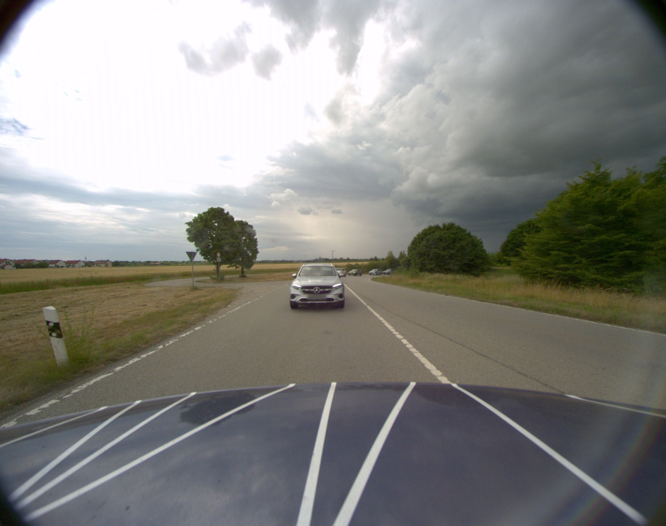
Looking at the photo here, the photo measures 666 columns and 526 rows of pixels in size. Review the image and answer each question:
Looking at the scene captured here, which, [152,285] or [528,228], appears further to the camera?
[528,228]

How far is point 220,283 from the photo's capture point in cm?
2437

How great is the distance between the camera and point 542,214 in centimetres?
1317

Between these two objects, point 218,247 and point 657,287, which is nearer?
point 657,287

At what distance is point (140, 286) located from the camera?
71.5 ft

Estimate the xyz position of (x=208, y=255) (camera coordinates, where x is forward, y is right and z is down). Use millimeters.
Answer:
(26732, -14404, -1141)

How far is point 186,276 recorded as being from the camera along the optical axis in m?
36.2

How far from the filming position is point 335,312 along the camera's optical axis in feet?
26.6

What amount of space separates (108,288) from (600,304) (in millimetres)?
29966

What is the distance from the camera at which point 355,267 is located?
67.8 metres

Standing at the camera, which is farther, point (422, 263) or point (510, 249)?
point (510, 249)

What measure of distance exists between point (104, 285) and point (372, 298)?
86.5 feet

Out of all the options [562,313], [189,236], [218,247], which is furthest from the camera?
[218,247]

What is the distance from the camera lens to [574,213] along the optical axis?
11.8 meters

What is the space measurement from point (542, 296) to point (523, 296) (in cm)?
109

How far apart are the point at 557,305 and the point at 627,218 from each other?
696 cm

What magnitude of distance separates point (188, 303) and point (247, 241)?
22255 mm

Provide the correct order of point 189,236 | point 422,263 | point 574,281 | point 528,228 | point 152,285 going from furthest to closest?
point 528,228 → point 422,263 → point 189,236 → point 152,285 → point 574,281

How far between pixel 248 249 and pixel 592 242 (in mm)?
33520

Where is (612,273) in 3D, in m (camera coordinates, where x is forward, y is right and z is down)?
(11.37, 13.53, 0.39)

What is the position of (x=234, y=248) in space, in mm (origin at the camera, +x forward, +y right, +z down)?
(27996, -11877, -2067)

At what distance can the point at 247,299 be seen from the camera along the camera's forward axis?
12.1 m

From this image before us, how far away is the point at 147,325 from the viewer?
7013 mm
